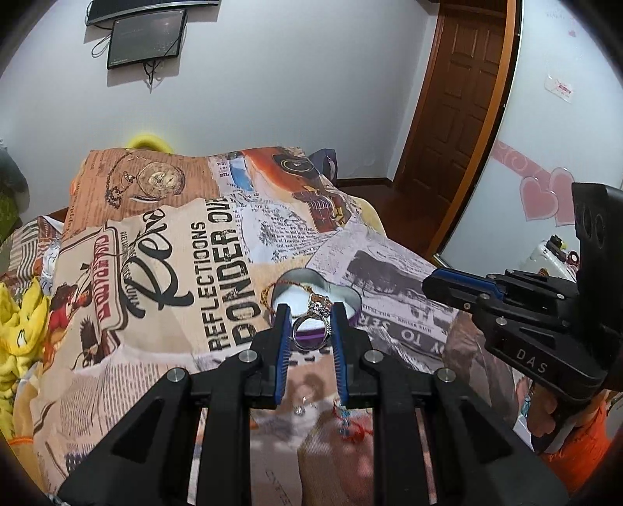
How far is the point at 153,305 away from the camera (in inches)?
8.95

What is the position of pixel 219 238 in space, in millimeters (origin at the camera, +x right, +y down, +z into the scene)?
(-137, -19, 336)

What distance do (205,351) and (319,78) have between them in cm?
162.3

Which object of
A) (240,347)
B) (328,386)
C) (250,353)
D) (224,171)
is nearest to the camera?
(250,353)

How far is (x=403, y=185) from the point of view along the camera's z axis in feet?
6.873

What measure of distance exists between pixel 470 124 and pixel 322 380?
1971mm

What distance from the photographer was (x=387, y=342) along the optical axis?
0.240m

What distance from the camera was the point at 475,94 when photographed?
119.4cm

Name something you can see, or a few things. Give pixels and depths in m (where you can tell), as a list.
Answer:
- purple heart-shaped tin [346,301]
- newspaper-print bedspread [155,272]: 0.265 m
- thin gold chain [264,292]

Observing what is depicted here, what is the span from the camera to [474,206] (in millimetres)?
1016

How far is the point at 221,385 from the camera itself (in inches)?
2.45

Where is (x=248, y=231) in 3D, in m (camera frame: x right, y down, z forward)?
(-0.099, -0.031, 0.360)

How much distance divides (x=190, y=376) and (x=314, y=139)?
5.658ft

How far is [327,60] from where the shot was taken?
3.897 ft

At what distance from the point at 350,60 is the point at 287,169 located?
124.3cm

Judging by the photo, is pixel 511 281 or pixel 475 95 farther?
pixel 475 95

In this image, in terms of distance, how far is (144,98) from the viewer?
0.820 m

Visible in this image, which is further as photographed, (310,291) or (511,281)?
(310,291)
